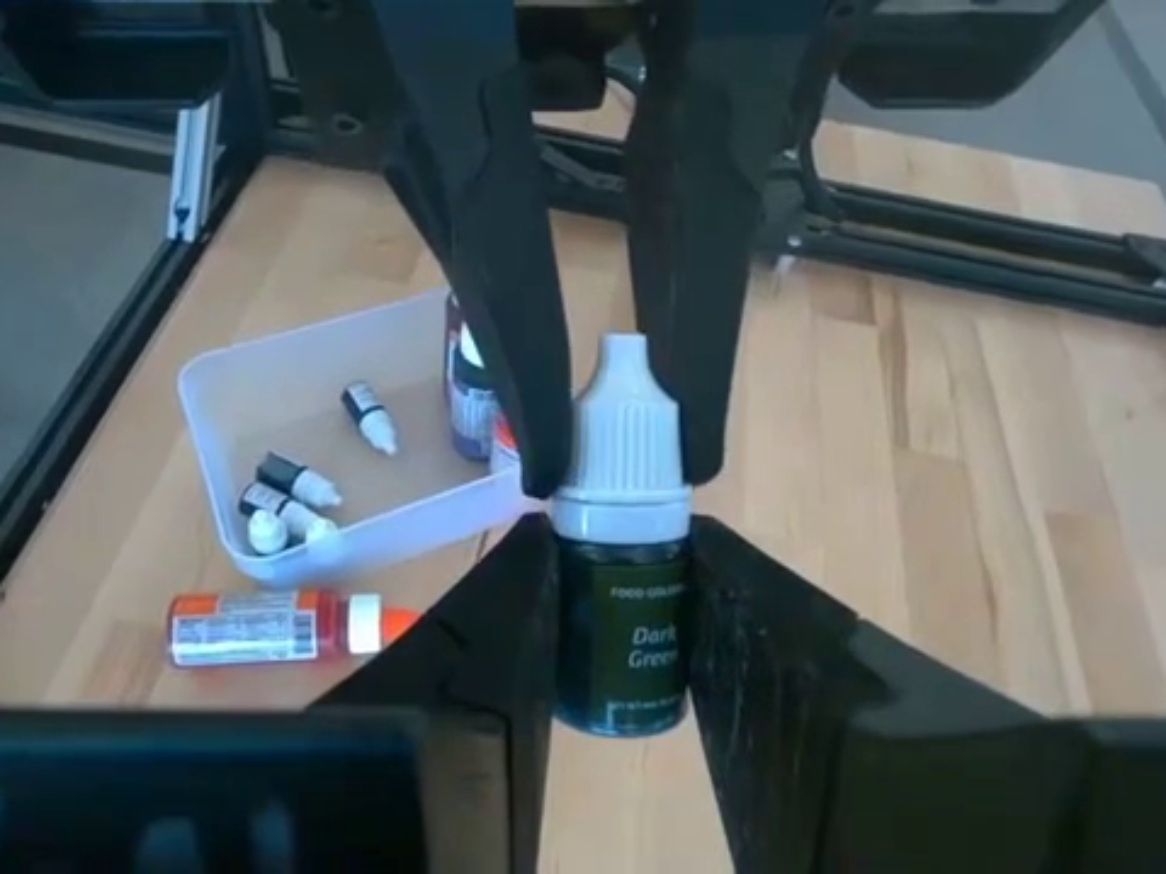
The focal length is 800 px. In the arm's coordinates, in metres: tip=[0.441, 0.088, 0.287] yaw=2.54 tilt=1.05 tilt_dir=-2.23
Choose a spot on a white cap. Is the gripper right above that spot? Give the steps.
White cap: pixel (623, 435)
Spot straight below the gripper: (612, 572)
Error right in the picture ≈ -0.001 m
Error up in the picture ≈ 0.007 m
Picture right, in the arm's axes = (cos(yaw), sin(yaw)) = (cos(2.54), sin(2.54)) = (-0.824, 0.566)
Picture up, in the arm's axes = (-sin(yaw), cos(yaw)) = (-0.566, -0.824)
Move = error right * picture right + error up * picture up = -0.001 * (-0.824, 0.566) + 0.007 * (-0.566, -0.824) = (-0.003, -0.006) m
Goal = tip + move = (0.441, 0.088) + (-0.003, -0.006) = (0.438, 0.082) m
Distance to move = sqrt((-0.003)^2 + (-0.006)^2) = 0.007 m
Lined up (within 0.02 m)? 0.007 < 0.02, so yes
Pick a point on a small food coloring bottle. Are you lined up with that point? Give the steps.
Small food coloring bottle: pixel (627, 637)
Spot straight below the gripper: (612, 572)
Error right in the picture ≈ 0.000 m
Error up in the picture ≈ -0.012 m
Picture right, in the arm's axes = (cos(yaw), sin(yaw)) = (cos(2.54), sin(2.54)) = (-0.824, 0.566)
Picture up, in the arm's axes = (-sin(yaw), cos(yaw)) = (-0.566, -0.824)
Move = error right * picture right + error up * picture up = 0.000 * (-0.824, 0.566) + (-0.012) * (-0.566, -0.824) = (0.007, 0.010) m
Goal = tip + move = (0.441, 0.088) + (0.007, 0.010) = (0.448, 0.098) m
Distance to move = sqrt(0.007^2 + 0.010^2) = 0.012 m
Lined up (within 0.02 m)? 0.012 < 0.02, so yes
